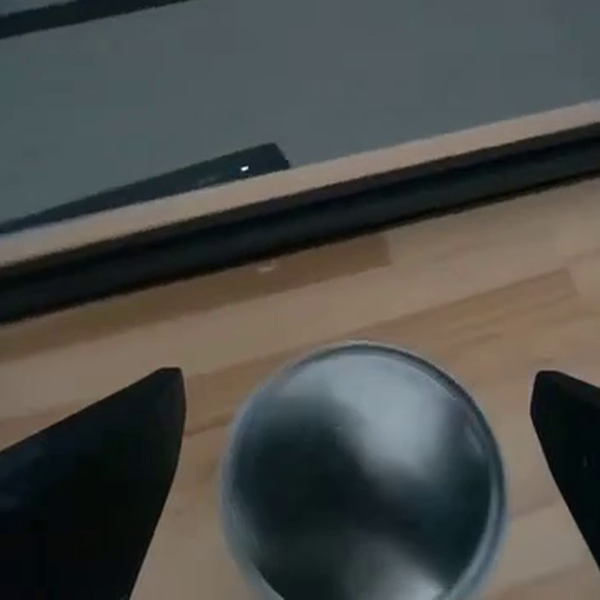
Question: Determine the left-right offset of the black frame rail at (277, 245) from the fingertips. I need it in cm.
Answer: left 2.9 cm

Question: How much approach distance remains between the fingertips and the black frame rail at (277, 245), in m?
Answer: 0.137 m

